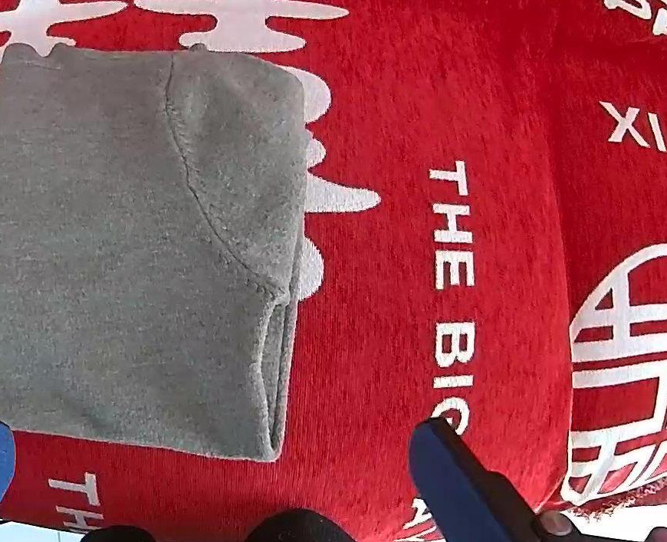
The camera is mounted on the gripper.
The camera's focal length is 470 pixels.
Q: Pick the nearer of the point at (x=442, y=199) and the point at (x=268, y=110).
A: point at (x=268, y=110)
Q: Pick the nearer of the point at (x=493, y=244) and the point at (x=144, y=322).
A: point at (x=144, y=322)
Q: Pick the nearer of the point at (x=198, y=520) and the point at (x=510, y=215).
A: point at (x=198, y=520)
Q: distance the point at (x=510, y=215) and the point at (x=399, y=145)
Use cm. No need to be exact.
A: 11
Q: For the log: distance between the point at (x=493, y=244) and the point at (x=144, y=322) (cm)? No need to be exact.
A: 27
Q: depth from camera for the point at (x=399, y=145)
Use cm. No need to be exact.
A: 36
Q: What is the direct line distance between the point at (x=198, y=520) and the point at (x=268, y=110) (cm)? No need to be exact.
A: 29
